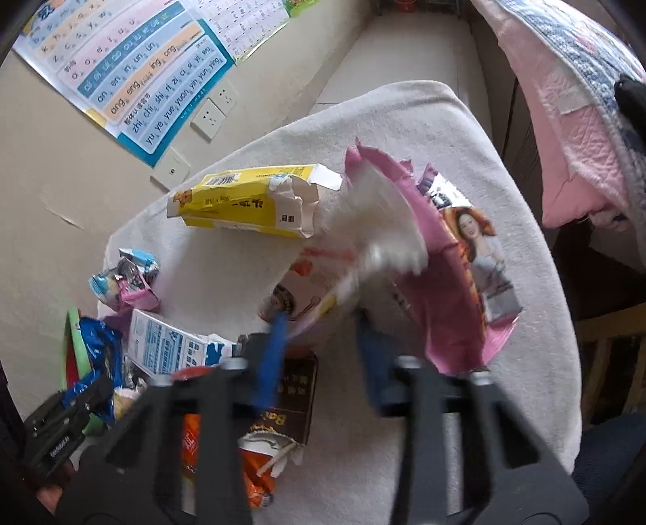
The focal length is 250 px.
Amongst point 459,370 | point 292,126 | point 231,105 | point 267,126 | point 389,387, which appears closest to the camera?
point 389,387

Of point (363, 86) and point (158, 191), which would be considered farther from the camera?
point (363, 86)

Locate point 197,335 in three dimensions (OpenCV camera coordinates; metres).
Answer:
(-0.086, 0.057, 0.151)

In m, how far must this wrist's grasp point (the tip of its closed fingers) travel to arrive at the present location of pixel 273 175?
0.09

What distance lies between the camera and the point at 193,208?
0.552ft

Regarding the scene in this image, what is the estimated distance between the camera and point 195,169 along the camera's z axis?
56.5 centimetres

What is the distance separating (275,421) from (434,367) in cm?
9.1

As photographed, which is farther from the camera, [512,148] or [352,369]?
[512,148]

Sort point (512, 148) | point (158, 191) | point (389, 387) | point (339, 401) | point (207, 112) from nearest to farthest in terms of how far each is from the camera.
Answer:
point (389, 387)
point (339, 401)
point (512, 148)
point (158, 191)
point (207, 112)

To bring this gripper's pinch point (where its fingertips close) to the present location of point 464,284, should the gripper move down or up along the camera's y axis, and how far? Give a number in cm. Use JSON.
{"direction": "up", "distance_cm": 2.2}

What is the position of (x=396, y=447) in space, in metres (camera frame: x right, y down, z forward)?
(0.048, 0.123, 0.117)

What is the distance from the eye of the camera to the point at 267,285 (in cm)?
18.5

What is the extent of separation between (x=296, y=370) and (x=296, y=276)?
0.190ft

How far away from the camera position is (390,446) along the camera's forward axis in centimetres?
11.8

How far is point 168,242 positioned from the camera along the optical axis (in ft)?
0.81

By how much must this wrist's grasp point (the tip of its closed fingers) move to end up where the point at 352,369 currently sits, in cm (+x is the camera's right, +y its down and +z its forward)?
(1.9, 3.7, 1.6)

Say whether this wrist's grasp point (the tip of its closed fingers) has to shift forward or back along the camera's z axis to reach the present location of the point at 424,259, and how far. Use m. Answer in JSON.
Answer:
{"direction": "back", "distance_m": 0.027}

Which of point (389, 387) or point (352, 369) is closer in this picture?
point (389, 387)

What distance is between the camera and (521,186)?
335 millimetres

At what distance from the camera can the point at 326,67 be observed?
3.022 ft

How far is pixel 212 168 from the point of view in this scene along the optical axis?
26.0 centimetres

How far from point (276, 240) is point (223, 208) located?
50 mm

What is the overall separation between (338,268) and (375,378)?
5.3 centimetres

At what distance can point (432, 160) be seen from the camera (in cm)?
17.3

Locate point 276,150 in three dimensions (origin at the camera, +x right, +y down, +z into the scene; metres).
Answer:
(-0.045, -0.102, 0.230)

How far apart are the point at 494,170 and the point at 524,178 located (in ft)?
0.94

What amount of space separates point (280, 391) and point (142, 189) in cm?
54.7
